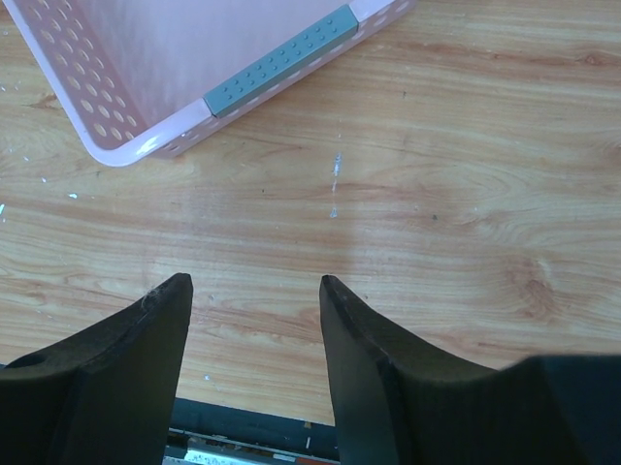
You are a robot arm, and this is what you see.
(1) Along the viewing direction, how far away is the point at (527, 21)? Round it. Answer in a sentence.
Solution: The point at (527, 21) lies at roughly 10 inches from the camera.
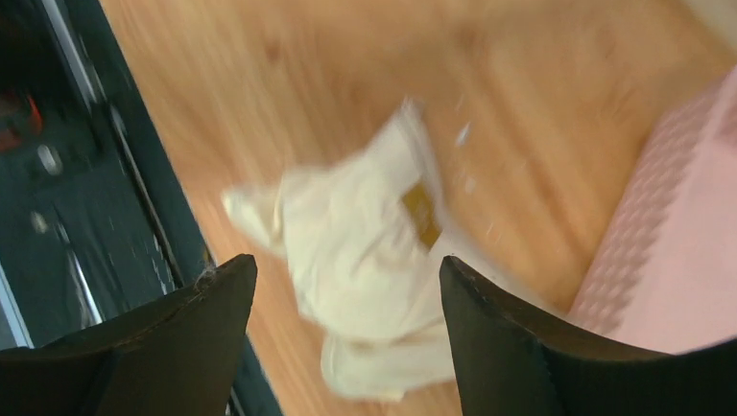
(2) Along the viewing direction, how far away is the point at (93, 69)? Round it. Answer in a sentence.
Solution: The point at (93, 69) lies at roughly 13 inches from the camera.
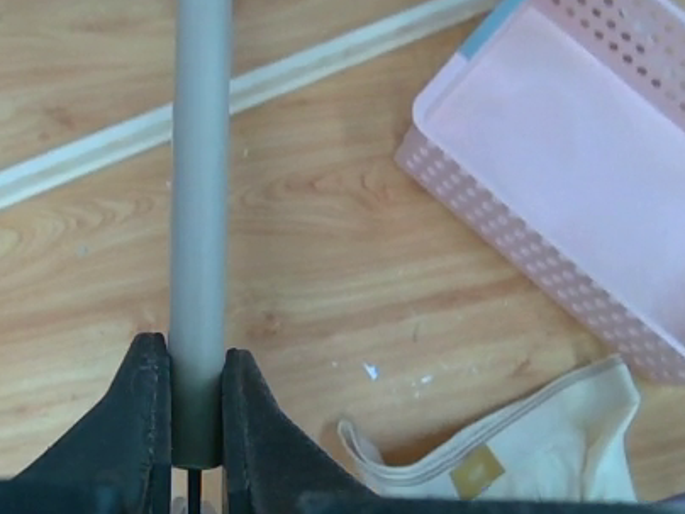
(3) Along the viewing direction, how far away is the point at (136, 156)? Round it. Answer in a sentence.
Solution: The point at (136, 156) lies at roughly 21 inches from the camera.
